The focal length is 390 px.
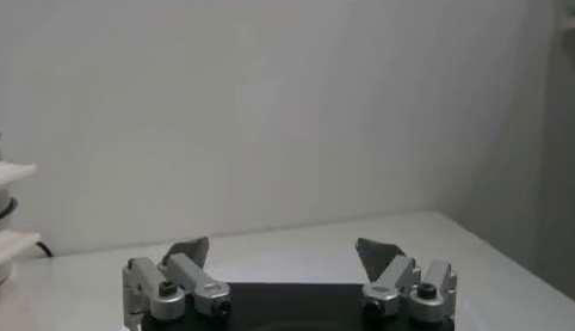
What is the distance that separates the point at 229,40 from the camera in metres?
0.617

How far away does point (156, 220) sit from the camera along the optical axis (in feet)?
2.188

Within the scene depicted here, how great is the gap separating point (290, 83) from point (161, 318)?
540mm

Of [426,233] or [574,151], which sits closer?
[426,233]

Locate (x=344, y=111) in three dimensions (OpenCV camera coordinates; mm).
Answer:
(94, -90, 667)

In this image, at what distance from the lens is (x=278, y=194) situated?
683 mm

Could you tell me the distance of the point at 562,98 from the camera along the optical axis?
2.353 ft

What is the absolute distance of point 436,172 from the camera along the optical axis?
28.10 inches

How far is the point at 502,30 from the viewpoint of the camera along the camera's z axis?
67.5 cm

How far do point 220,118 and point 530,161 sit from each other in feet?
1.847

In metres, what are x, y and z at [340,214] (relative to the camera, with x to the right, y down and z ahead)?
(0.092, 0.086, 0.706)

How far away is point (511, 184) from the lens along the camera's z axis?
0.739 meters

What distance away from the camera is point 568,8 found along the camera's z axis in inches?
27.00

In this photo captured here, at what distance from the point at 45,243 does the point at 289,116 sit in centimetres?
47.3

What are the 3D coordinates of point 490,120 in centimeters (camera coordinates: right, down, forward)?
(35.5, -8.0, 70.7)

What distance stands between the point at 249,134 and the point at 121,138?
212 mm

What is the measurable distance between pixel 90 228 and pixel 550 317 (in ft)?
2.136

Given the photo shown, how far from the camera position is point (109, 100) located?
0.613 m

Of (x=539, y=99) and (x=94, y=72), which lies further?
(x=539, y=99)

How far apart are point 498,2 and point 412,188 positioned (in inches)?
13.32
